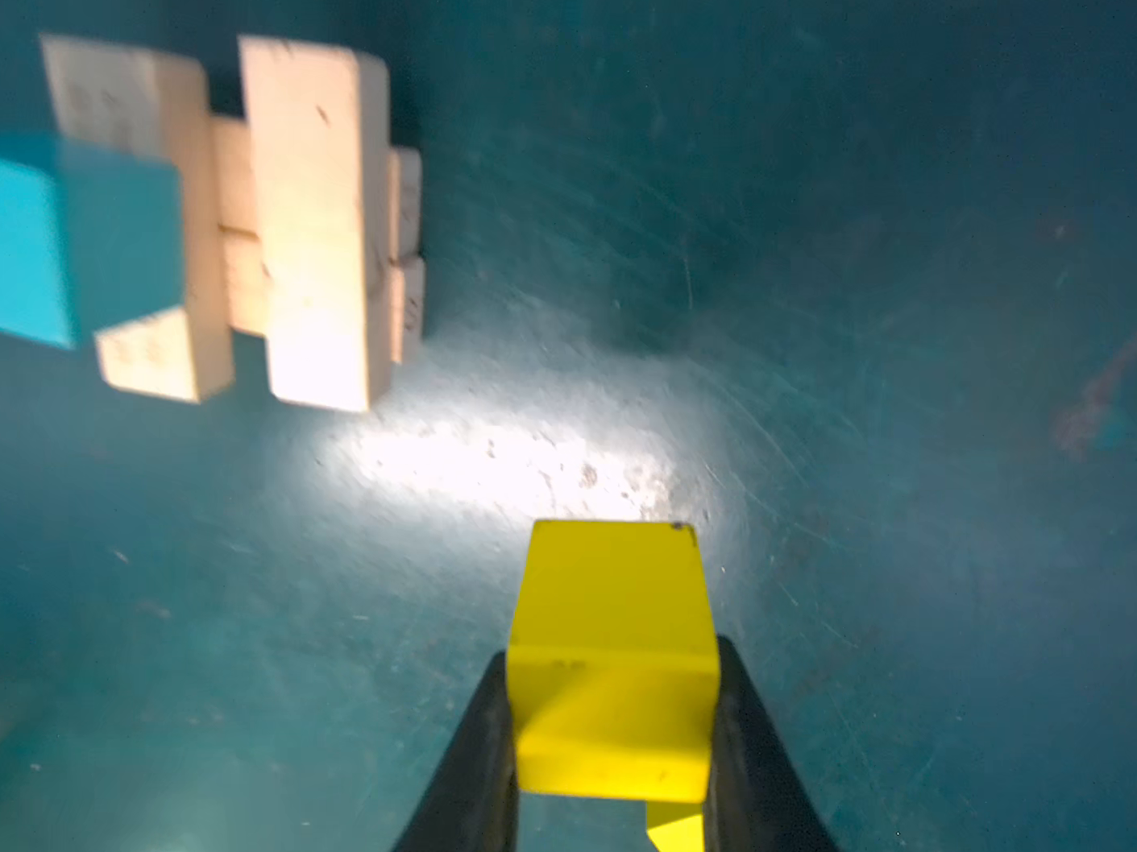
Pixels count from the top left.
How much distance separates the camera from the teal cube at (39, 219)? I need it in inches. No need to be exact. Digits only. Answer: 4
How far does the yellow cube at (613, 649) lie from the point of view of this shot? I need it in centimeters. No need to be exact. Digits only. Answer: 7
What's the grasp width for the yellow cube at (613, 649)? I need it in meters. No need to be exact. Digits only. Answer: 0.03
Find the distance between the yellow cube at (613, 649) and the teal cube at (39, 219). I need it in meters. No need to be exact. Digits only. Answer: 0.12
